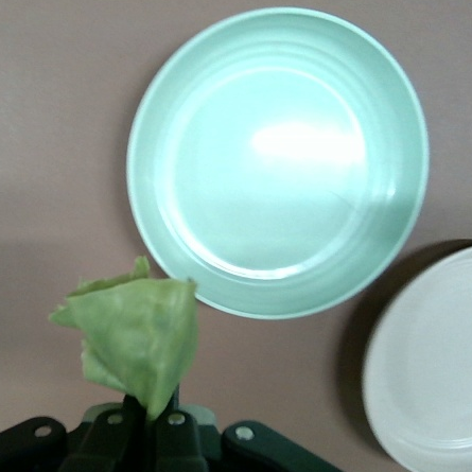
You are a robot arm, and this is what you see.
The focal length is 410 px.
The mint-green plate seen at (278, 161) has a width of 7.8 in.
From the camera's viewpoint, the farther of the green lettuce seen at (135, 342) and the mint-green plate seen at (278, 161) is the mint-green plate.
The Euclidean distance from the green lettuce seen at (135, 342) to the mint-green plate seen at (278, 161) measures 7.8 in.
